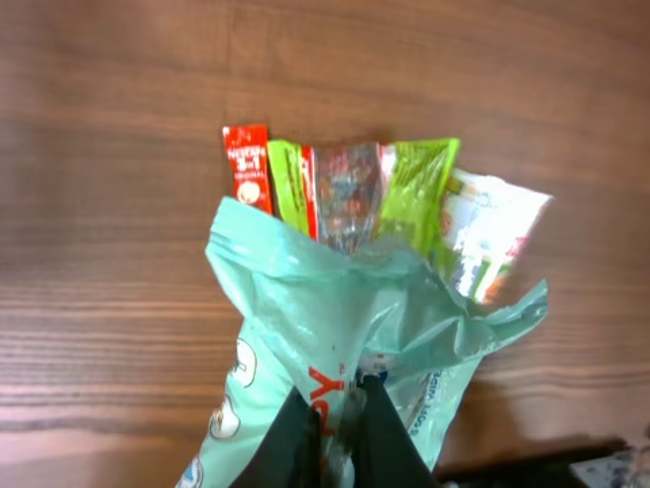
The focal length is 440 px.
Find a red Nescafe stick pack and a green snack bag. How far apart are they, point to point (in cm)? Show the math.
Red Nescafe stick pack: pixel (245, 137), depth ≈ 35.6 cm
Green snack bag: pixel (419, 160), depth ≈ 40.5 cm
Difference in the image plane ≈ 14.9 cm
Depth difference = 40.5 − 35.6 = 4.9 cm
Straight-line distance = √(difference in the image plane² + depth difference²) = √(14.9² + 4.9²) = 15.7 cm
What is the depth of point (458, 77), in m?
0.41
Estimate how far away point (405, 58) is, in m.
0.39
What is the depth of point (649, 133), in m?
0.50
